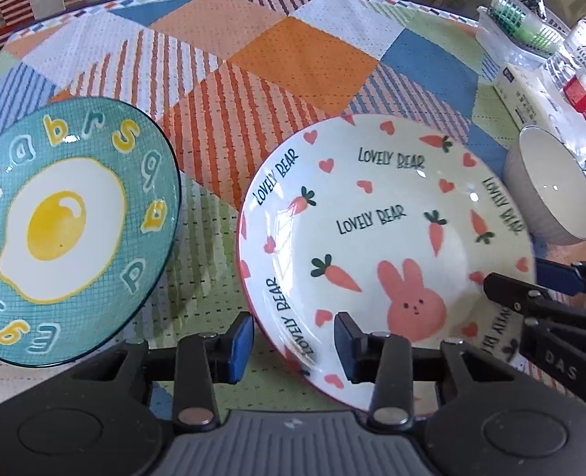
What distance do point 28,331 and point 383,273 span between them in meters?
0.229

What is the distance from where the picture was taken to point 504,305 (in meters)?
0.165

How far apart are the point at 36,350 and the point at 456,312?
0.254 m

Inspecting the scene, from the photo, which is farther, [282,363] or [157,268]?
[282,363]

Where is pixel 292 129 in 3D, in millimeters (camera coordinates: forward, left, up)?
(259, 0, 87)

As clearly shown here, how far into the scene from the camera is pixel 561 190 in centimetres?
25.2

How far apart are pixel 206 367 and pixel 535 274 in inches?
8.35

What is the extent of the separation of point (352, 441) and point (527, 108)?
412 mm

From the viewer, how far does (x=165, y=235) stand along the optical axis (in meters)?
0.179

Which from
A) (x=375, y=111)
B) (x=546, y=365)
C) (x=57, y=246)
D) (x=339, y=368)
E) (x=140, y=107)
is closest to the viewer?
(x=546, y=365)

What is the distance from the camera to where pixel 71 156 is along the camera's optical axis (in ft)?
0.689

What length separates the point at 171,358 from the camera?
0.094 meters

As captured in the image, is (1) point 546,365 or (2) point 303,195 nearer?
(1) point 546,365

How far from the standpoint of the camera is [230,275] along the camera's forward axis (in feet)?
0.674

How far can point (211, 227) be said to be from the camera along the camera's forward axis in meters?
0.215

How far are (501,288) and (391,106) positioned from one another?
0.201 meters

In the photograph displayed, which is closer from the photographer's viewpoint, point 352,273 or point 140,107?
point 352,273

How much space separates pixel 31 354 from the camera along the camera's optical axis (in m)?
0.137

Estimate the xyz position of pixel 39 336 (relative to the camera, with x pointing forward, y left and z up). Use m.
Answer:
(0.153, 0.154, -0.060)

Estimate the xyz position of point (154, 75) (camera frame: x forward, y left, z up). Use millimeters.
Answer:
(262, 127, 150)

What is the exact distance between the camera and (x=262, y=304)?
0.156 m

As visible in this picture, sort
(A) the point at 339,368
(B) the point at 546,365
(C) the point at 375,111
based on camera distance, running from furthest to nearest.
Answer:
1. (C) the point at 375,111
2. (A) the point at 339,368
3. (B) the point at 546,365

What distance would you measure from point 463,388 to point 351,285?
0.127 m
